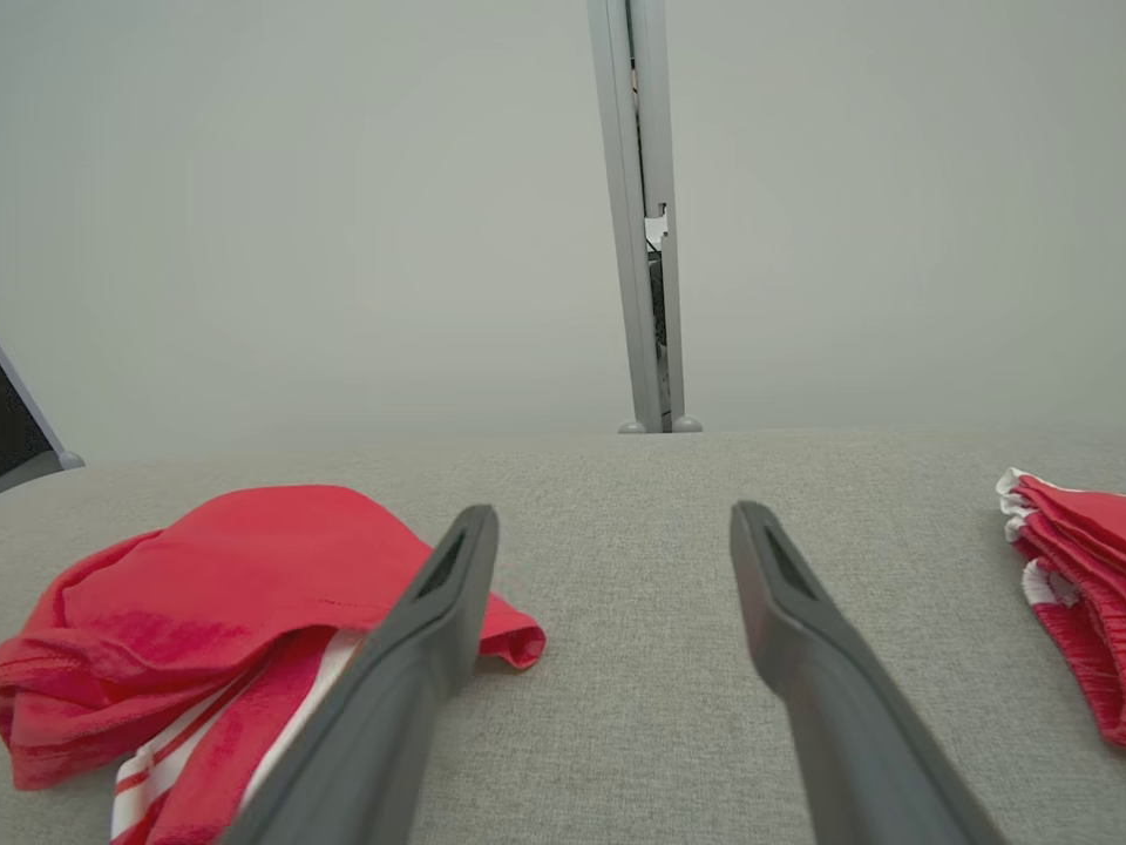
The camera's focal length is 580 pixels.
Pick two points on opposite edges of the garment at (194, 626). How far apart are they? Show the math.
Actual span ≈ 14.0 cm
Edge pixels: (86, 770), (300, 487)
Span in pixels = √((300 − 86)² + (770 − 487)²) = 355 px
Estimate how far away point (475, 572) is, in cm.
8.9
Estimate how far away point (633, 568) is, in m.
0.31
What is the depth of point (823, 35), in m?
0.53
